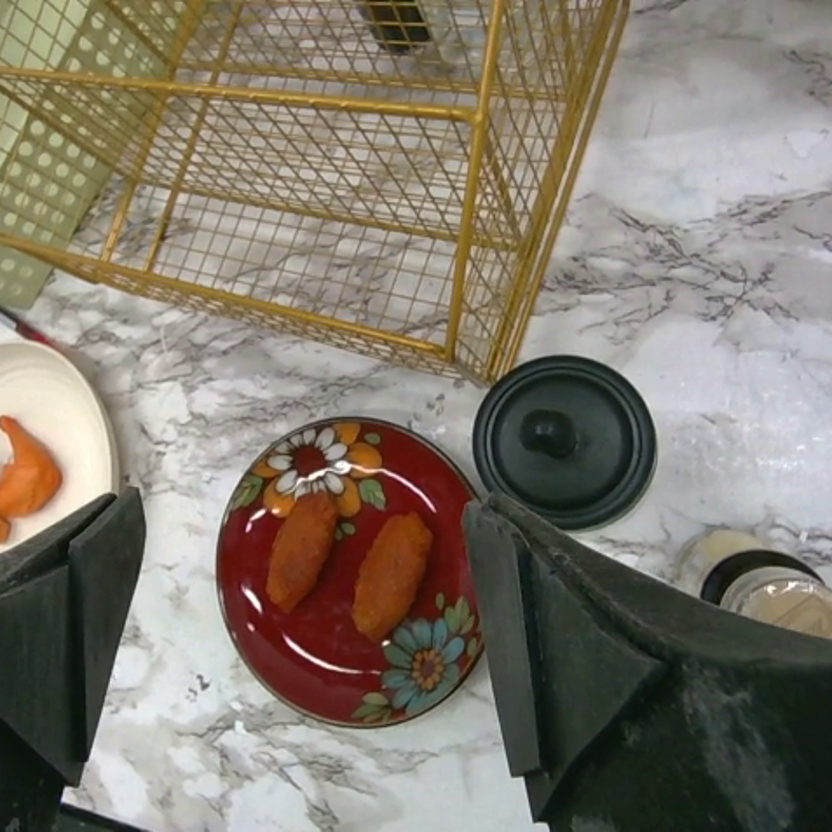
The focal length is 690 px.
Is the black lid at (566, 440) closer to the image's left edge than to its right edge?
No.
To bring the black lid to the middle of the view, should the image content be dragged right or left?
Left.
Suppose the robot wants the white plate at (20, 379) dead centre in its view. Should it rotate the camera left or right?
Left.
